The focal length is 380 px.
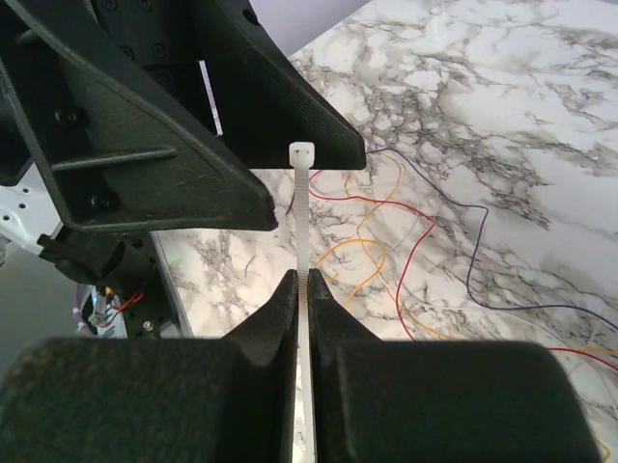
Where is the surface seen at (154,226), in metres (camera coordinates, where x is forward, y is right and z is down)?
(0.117, -0.049, -0.002)

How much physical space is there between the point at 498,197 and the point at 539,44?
259 mm

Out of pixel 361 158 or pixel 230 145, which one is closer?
pixel 361 158

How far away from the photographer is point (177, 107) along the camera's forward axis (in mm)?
103

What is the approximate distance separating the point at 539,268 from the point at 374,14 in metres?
0.551

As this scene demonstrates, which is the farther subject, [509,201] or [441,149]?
[441,149]

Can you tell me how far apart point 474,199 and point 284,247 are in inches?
9.04

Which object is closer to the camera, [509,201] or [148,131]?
[148,131]

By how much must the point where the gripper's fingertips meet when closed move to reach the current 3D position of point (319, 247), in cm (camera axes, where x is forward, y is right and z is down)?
(31.0, 1.6, -0.1)

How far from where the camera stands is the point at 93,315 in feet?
1.638

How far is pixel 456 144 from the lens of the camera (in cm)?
47.0

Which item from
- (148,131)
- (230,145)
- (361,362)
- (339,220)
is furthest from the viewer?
(339,220)

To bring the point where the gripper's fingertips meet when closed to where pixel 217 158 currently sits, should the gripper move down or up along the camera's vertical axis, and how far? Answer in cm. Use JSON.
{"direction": "up", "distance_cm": 3.7}

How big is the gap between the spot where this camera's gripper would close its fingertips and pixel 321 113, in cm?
6.4

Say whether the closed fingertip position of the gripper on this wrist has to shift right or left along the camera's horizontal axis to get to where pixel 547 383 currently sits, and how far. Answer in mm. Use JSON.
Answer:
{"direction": "right", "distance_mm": 25}

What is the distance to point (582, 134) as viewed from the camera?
0.419m

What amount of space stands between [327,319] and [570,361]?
0.316 metres

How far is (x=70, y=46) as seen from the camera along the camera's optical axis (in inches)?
3.87

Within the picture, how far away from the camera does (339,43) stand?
2.209ft

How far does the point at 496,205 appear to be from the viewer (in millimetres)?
409

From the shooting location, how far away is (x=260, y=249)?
1.599 feet

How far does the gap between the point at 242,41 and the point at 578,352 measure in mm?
348

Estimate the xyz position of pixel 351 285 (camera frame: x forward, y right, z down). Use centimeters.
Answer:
(41.7, 4.5, 5.8)

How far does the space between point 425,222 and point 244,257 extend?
0.746 ft

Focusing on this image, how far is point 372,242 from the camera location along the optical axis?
43.7cm

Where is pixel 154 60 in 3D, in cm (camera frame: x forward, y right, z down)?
(15.4, -6.4, -7.1)

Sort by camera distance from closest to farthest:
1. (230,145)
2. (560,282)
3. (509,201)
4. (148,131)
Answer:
1. (148,131)
2. (230,145)
3. (560,282)
4. (509,201)
